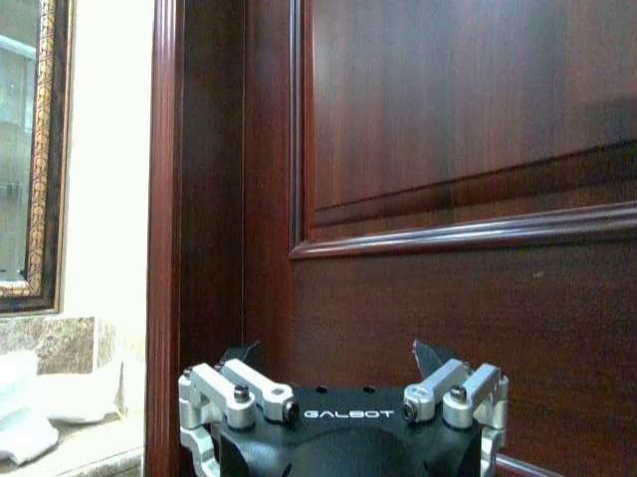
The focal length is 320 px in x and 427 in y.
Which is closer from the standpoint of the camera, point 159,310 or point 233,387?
point 233,387

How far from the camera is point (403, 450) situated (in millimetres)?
106

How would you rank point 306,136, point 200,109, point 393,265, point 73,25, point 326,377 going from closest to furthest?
point 393,265
point 326,377
point 306,136
point 200,109
point 73,25

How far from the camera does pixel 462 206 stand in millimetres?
276

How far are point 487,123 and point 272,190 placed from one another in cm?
29.3

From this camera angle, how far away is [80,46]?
2.543 feet

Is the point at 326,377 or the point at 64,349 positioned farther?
the point at 64,349

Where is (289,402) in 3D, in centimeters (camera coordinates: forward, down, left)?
(12.2, 4.5, 1.3)

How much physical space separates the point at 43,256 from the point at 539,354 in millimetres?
879

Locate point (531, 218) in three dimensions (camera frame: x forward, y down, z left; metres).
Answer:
(0.238, -0.013, -0.153)

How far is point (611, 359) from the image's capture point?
0.203 meters

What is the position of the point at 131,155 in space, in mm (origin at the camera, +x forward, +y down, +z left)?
(629, -127, 372)

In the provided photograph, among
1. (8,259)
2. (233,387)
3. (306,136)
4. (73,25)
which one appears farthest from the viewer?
(73,25)

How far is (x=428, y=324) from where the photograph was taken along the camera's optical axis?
0.289m

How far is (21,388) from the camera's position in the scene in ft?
1.495

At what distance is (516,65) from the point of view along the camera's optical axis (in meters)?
0.253

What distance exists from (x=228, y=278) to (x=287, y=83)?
0.235m

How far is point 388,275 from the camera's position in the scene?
322mm

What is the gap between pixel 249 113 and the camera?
52.5 cm

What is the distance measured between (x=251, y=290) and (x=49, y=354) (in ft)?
1.718

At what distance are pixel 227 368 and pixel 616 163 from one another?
253 millimetres

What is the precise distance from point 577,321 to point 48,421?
67.3 cm
